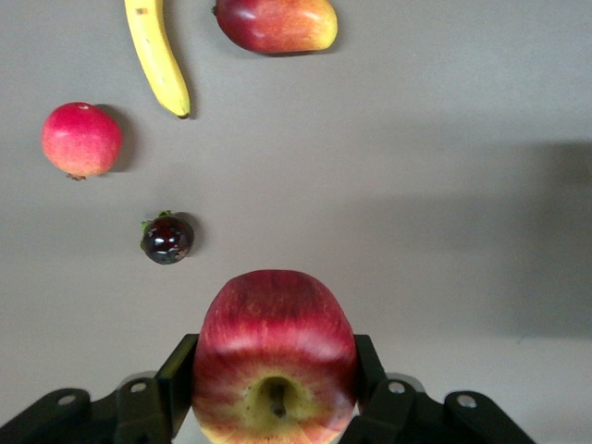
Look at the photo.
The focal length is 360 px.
If the camera moved only as far as the apple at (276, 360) is away, would it still fall short of the banana?
Answer: yes
If the apple tows the small dark red fruit at (167, 240) behind it, which way is the pair heading in the image, right or left?
Answer: right
If the photo were rotated 90 degrees clockwise, would the apple appear above or below the banana?
Answer: below
To look directly at the banana, should a person sharing the camera's viewpoint turn right or left?
Answer: left
